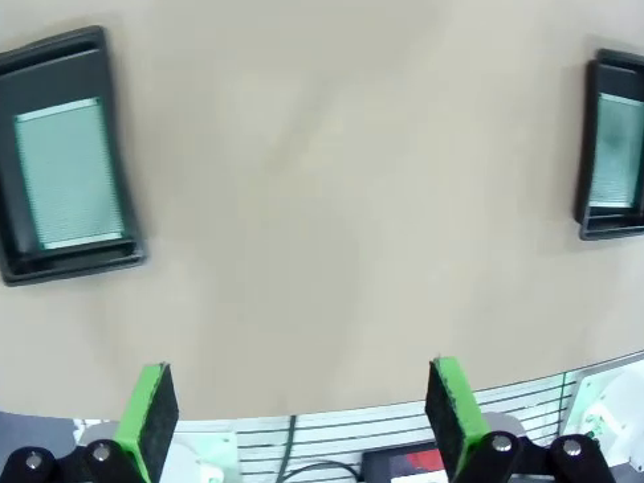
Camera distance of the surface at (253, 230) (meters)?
0.40
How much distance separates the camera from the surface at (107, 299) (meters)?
0.40
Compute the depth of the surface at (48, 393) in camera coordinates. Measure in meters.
0.42
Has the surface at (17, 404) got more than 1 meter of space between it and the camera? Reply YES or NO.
NO
